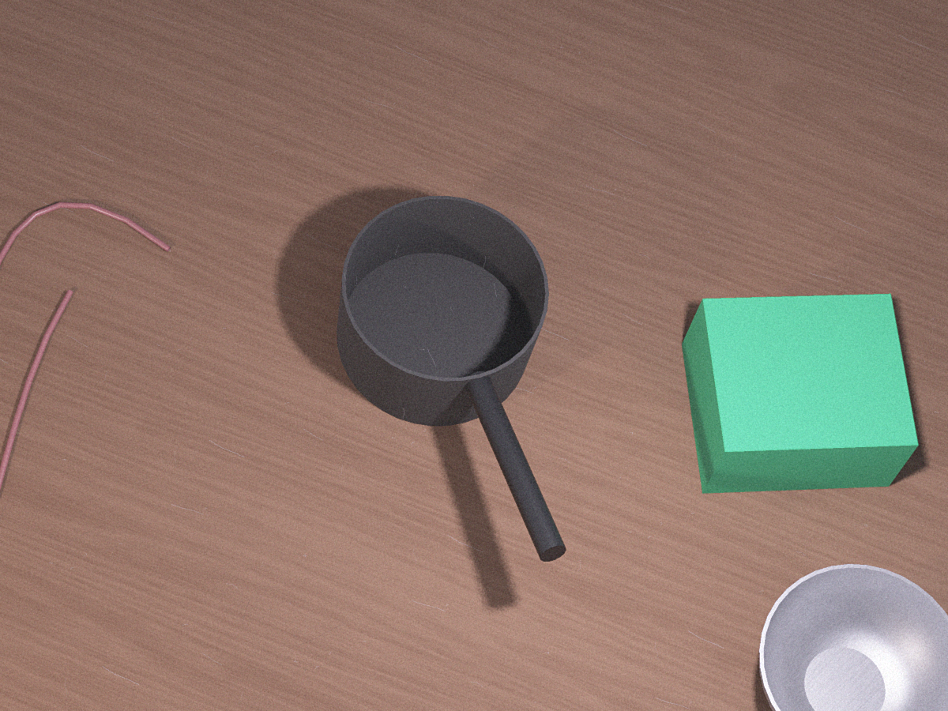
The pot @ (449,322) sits two hundred seven centimetres from the camera.
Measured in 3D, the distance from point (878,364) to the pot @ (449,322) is thirty-six centimetres.
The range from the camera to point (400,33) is two hundred nineteen centimetres.
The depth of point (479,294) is two hundred eight centimetres.
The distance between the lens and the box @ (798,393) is one hundred ninety-eight centimetres.
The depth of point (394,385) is one hundred ninety-seven centimetres.
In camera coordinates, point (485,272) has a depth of two hundred nine centimetres.
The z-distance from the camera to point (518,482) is one hundred eighty-nine centimetres.
